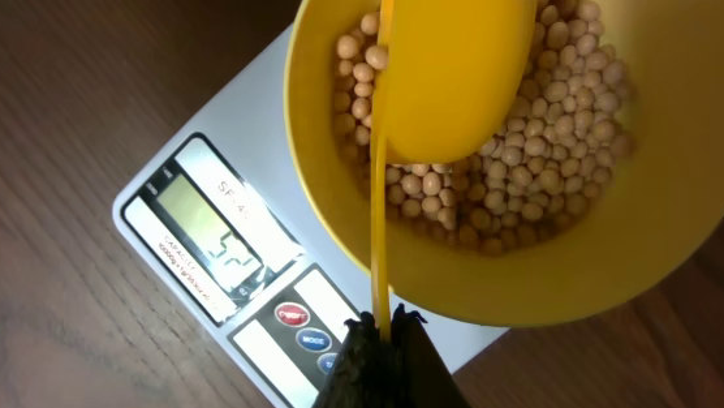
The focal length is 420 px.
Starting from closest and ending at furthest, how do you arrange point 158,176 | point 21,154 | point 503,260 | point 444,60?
point 444,60
point 503,260
point 158,176
point 21,154

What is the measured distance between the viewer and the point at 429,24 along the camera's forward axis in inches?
3.82

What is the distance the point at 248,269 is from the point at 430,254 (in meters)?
0.085

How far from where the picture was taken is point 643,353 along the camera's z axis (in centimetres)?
19.0

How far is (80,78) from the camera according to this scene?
19.8 cm

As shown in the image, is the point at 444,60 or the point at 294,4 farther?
the point at 294,4

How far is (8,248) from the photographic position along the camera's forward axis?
0.685 feet

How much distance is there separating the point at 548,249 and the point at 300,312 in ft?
0.336

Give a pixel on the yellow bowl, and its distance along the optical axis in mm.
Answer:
[689,192], 113 mm

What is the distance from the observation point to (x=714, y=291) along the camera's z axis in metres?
0.185

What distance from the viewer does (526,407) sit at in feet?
0.645

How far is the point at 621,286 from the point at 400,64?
0.082m

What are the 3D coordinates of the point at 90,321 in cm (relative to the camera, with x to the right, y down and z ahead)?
(-13.3, 5.8, 20.9)

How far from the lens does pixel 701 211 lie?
108 mm

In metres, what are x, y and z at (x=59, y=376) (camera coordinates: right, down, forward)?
(-0.151, 0.086, 0.213)

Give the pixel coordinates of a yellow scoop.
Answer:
[461,59]

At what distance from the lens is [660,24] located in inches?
4.66

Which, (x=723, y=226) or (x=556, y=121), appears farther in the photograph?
(x=723, y=226)

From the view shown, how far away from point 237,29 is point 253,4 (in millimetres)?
13
